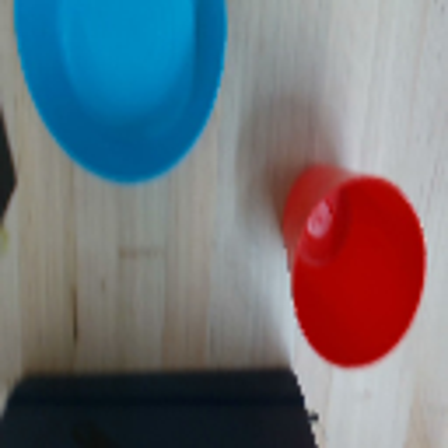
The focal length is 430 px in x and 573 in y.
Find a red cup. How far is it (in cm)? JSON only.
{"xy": [358, 264], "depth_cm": 27.2}
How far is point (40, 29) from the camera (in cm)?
24.8
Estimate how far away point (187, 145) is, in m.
0.256
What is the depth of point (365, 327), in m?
0.244
